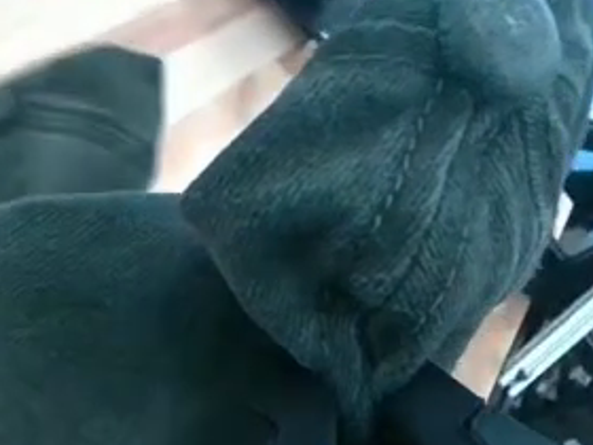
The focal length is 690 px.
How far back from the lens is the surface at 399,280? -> 8.7 centimetres or so.
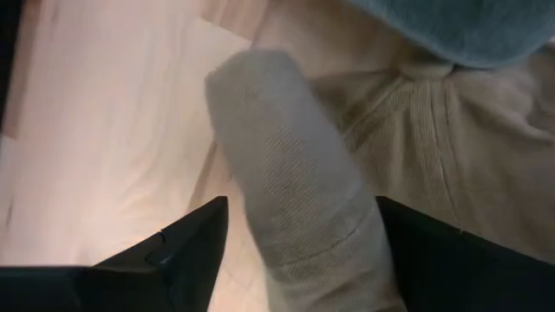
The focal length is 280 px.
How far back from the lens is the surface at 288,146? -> 7.4 centimetres or so.
